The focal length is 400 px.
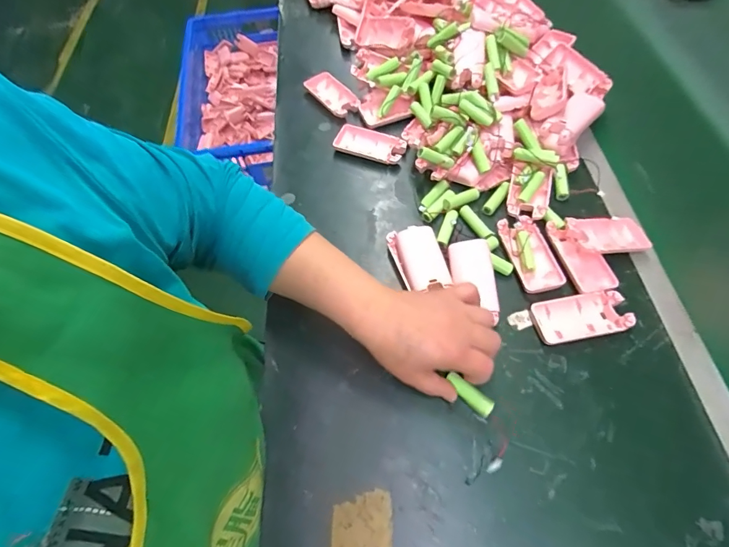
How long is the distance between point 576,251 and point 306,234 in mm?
304

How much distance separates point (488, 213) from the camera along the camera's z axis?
1.613 ft

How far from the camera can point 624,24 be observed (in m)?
0.837

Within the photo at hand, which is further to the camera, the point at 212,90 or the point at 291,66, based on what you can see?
the point at 212,90

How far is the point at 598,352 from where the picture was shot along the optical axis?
1.331 feet

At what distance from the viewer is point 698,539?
32.7 centimetres

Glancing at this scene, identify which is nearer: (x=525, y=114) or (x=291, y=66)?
(x=525, y=114)

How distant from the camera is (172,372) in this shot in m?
0.237

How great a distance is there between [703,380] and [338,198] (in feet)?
1.434

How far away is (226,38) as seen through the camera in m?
1.443

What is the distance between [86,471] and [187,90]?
4.417 ft

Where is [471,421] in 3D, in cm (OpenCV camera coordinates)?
(10.0, 13.9, 37.8)

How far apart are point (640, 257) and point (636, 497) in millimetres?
248

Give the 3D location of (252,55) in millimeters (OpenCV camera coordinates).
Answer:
(-407, -790, 1461)

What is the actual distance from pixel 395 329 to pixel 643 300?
0.283 meters

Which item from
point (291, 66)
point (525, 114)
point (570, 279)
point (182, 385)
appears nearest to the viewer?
point (182, 385)

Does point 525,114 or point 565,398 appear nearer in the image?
point 565,398

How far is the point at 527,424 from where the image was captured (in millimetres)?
378

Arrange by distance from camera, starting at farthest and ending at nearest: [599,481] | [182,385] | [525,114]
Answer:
[525,114] > [599,481] > [182,385]

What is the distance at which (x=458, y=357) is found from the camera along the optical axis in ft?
1.125

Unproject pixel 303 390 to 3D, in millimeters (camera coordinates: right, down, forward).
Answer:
(-60, 116, 400)

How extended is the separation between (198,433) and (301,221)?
214 millimetres

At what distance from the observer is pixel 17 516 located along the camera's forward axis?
18.0 centimetres
